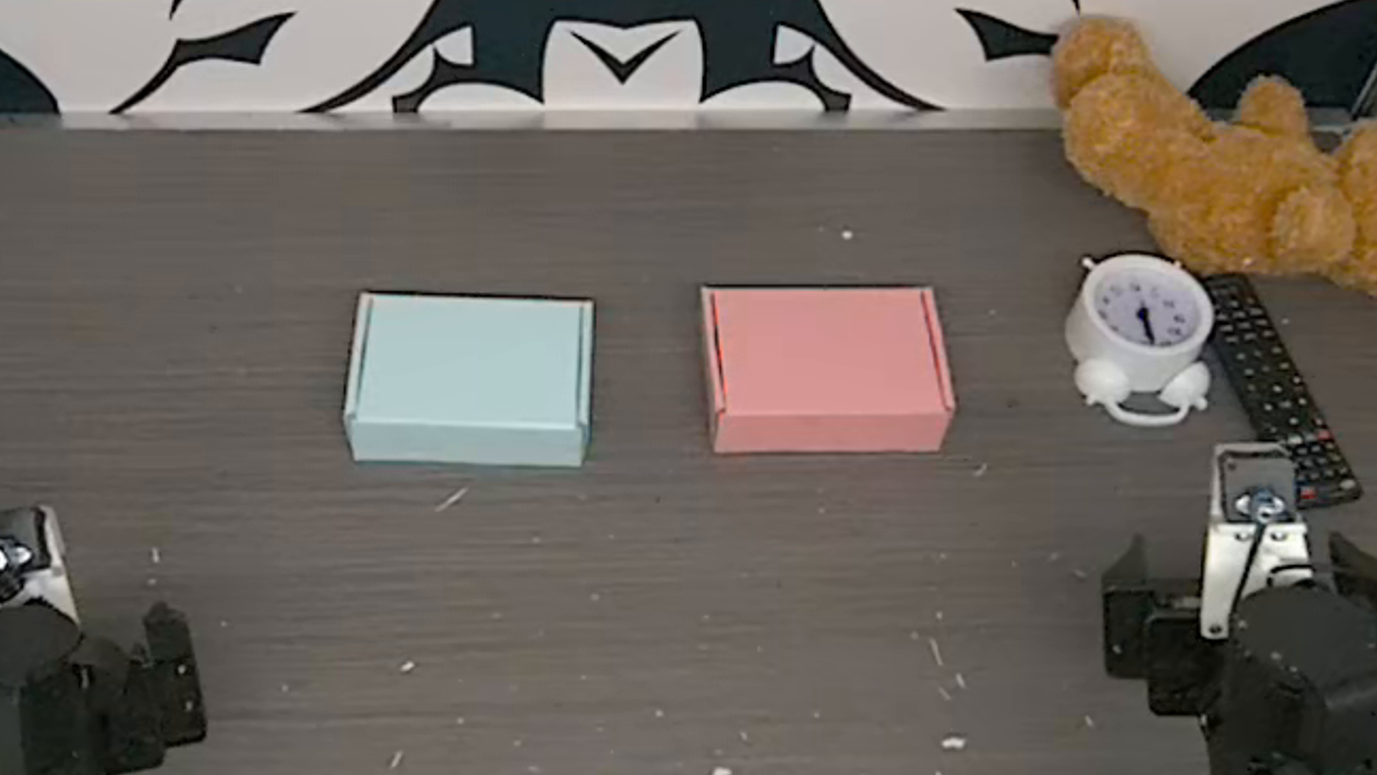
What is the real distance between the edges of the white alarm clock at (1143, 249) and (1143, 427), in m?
0.13
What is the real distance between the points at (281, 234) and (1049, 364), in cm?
55.9
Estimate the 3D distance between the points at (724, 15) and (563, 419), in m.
0.37
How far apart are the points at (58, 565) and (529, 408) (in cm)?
32.8
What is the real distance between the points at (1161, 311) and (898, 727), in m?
0.36
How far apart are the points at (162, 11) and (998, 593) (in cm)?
72.4
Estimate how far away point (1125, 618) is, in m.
0.81
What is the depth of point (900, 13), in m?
1.22
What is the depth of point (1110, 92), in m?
1.05
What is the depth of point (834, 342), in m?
1.05
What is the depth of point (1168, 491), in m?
1.05
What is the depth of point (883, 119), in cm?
128.6
